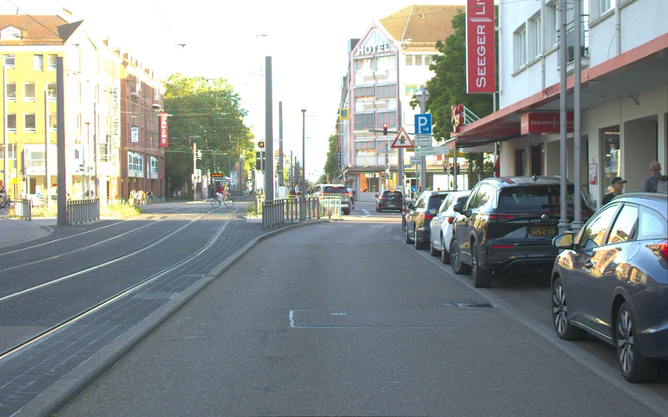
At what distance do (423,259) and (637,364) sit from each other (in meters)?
16.6

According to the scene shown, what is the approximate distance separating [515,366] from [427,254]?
17.3 metres

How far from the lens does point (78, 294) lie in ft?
54.3

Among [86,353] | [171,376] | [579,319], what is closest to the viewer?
[171,376]

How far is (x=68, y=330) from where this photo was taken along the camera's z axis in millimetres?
12483

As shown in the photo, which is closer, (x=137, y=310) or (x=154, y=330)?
(x=154, y=330)

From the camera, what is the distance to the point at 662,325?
841 centimetres

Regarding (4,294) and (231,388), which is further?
(4,294)

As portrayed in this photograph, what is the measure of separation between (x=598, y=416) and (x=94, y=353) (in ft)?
14.9

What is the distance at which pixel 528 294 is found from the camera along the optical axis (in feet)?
55.8

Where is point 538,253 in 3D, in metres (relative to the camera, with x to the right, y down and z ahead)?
(2.92, 0.69, 16.86)

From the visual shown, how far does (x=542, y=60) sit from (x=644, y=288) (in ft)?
97.6

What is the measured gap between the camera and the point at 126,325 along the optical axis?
495 inches

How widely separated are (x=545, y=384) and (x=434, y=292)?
825 cm

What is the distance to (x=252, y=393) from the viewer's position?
8914 mm

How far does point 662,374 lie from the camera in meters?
8.85

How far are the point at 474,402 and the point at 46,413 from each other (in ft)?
10.1

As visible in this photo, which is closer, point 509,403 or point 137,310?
point 509,403

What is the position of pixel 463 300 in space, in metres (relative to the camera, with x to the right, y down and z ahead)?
(1.81, 1.32, 16.38)

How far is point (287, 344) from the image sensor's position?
38.1ft

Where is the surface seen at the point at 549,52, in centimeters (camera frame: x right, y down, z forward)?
(675, -468, 3699)

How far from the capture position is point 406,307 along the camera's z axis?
603 inches

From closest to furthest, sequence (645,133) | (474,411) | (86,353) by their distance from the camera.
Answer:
(474,411) → (86,353) → (645,133)
